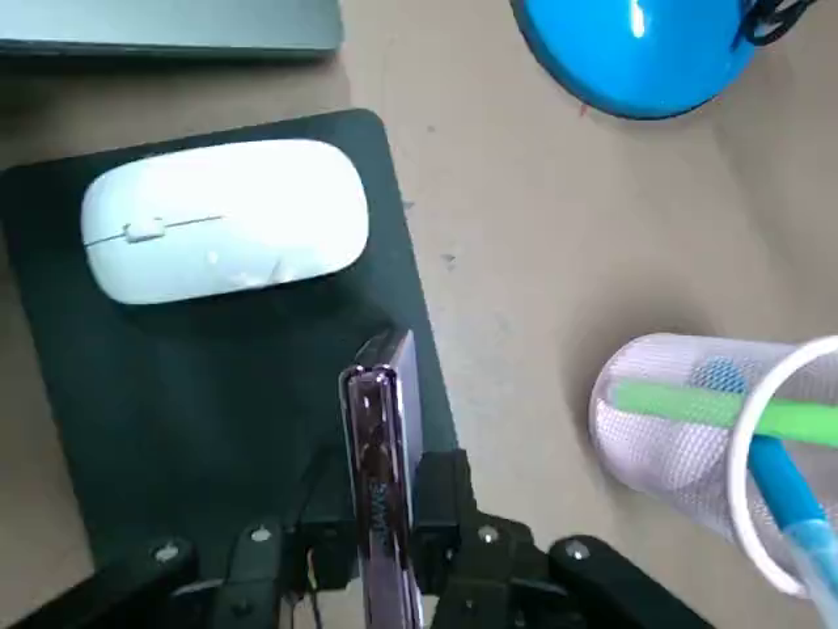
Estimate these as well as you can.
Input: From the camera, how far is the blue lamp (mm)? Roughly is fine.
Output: 246 mm
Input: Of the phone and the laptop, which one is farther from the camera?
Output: the laptop
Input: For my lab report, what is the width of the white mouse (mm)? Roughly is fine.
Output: 56 mm
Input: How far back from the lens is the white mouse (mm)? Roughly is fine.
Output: 197 mm
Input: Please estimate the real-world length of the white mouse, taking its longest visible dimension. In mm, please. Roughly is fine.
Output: 111 mm
